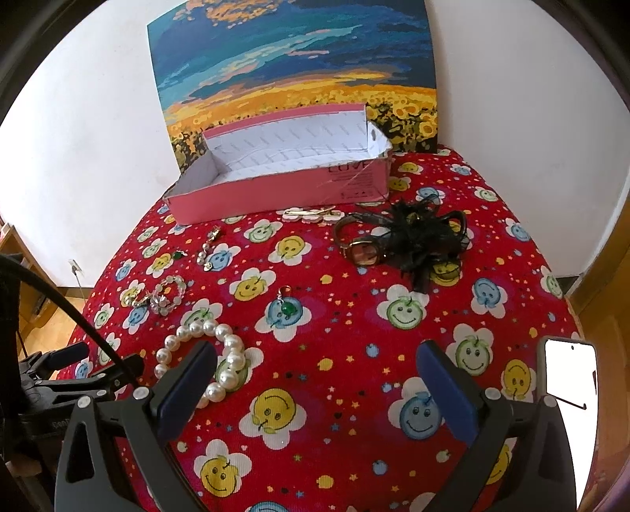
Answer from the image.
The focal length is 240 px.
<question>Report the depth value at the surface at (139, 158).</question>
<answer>About 0.431 m.</answer>
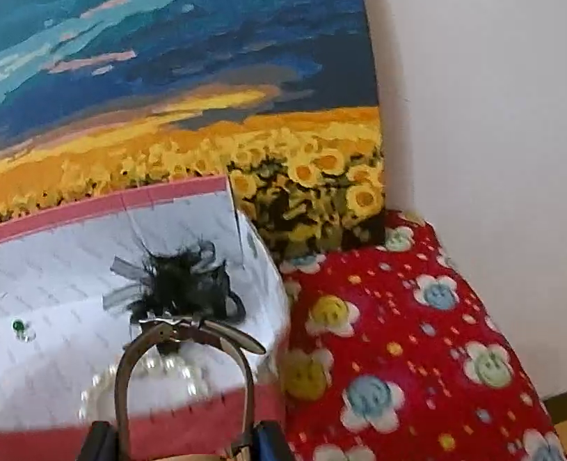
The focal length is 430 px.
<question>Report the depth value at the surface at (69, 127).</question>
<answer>About 0.278 m.</answer>
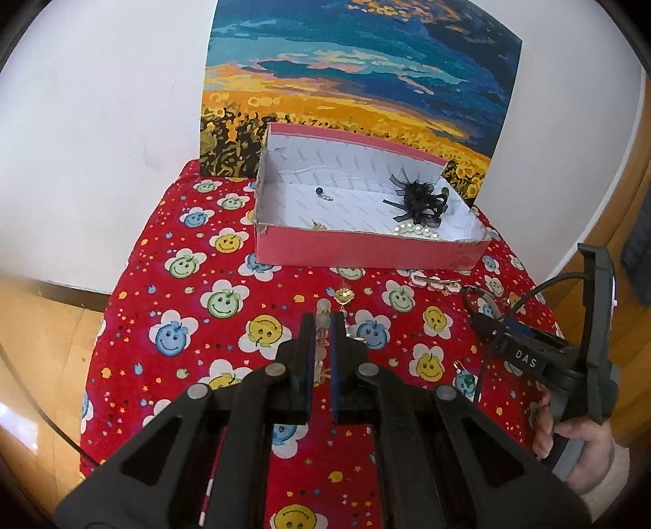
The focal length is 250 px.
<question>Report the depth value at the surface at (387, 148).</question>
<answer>About 0.317 m.</answer>
